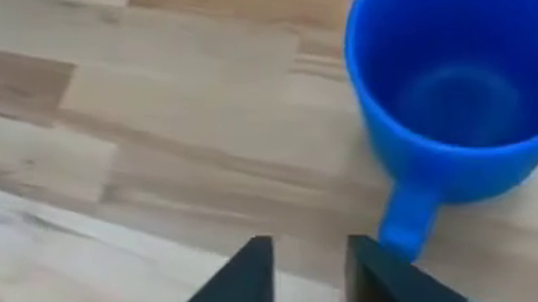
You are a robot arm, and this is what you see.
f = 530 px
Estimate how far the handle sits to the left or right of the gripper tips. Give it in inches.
1.4 right
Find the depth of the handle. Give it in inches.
7.1
